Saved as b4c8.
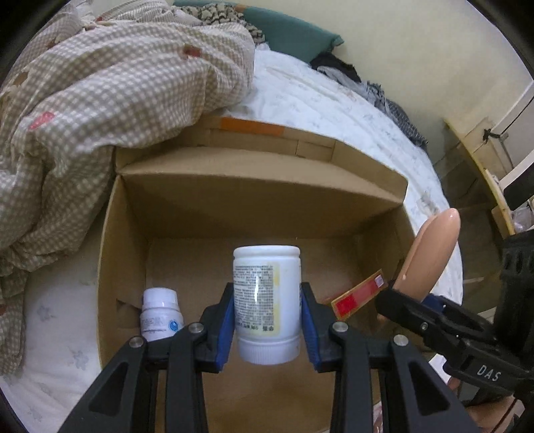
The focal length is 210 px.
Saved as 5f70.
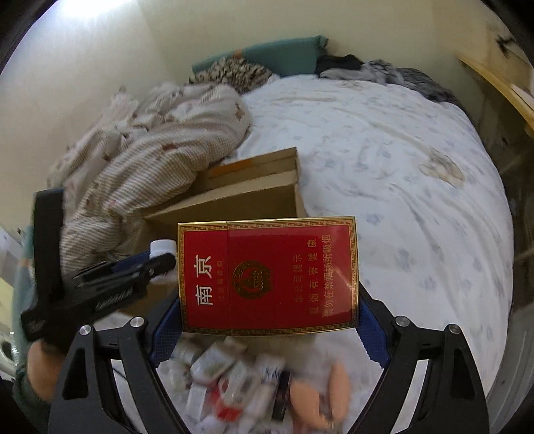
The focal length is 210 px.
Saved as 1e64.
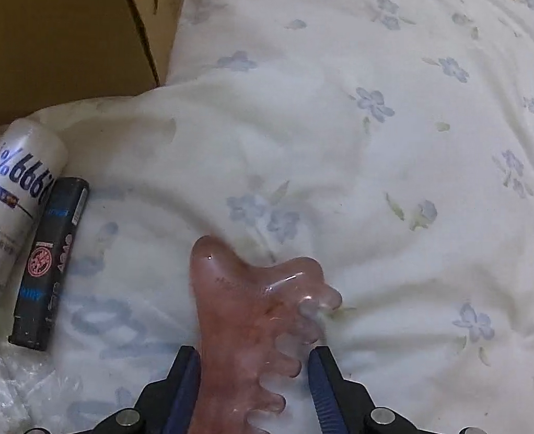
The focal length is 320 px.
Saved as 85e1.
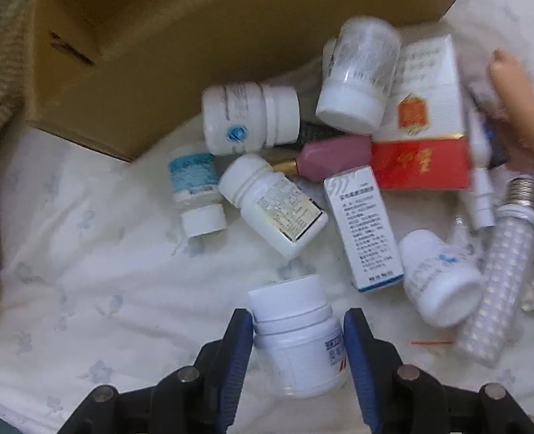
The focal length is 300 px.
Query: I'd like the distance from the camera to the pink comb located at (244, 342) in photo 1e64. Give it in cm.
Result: 10.5 centimetres
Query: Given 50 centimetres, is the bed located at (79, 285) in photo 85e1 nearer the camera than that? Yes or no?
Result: yes
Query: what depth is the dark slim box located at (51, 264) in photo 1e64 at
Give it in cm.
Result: 11.0 centimetres
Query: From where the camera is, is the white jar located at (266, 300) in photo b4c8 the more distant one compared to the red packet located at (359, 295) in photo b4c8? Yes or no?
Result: no
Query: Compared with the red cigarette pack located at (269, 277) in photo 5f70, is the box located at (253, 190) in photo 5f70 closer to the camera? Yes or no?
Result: no
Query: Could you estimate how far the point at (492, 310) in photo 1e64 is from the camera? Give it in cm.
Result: 11.2 centimetres
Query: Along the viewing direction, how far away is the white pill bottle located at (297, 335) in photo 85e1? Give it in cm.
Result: 10.3 centimetres
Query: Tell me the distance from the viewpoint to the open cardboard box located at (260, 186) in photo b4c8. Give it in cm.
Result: 15.1 centimetres
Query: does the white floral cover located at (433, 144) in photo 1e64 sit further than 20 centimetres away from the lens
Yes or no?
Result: no
